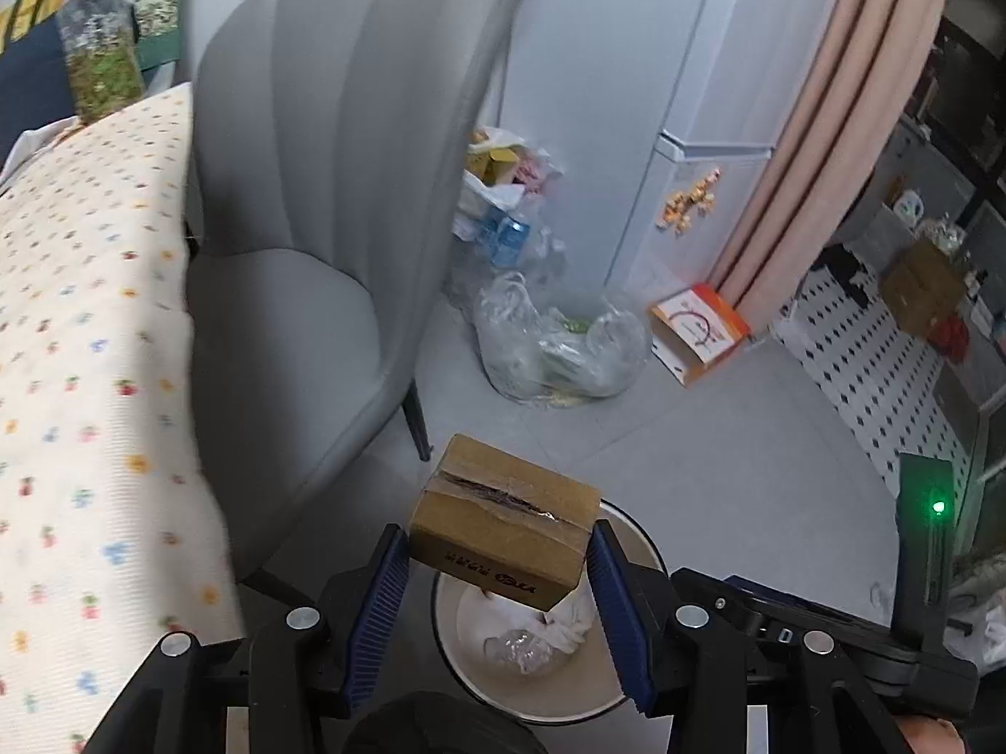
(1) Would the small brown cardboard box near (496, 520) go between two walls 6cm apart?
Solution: yes
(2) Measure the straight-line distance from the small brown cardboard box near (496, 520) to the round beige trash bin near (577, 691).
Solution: approx. 43.9cm
